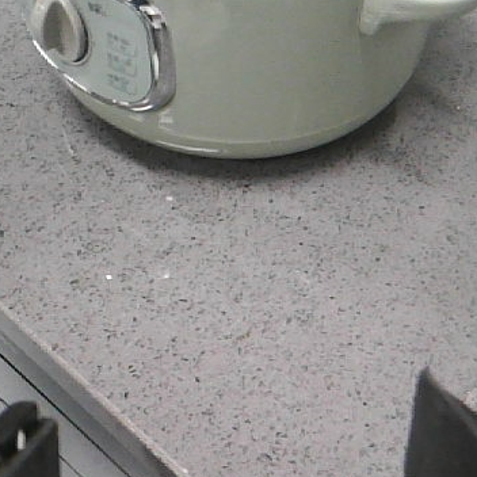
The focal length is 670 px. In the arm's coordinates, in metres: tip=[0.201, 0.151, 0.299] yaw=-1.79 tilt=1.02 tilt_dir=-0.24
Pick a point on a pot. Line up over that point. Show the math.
Pot: pixel (231, 54)
Where the gripper would land: below the image
Error right in the image: about 0.006 m
Error up in the image: about 0.230 m
Image right, in the arm's axes = (cos(yaw), sin(yaw)) = (cos(-1.79), sin(-1.79)) = (-0.217, -0.976)
Image up, in the arm's axes = (-sin(yaw), cos(yaw)) = (0.976, -0.217)
Move = error right * image right + error up * image up = 0.006 * (-0.217, -0.976) + 0.230 * (0.976, -0.217) = (0.223, -0.056) m
Goal = tip + move = (0.201, 0.151) + (0.223, -0.056) = (0.424, 0.095) m
Length of the move = sqrt(0.223^2 + (-0.056)^2) = 0.230 m
Lined up to begin with (within 0.02 m)? 0.230 >= 0.02, so no
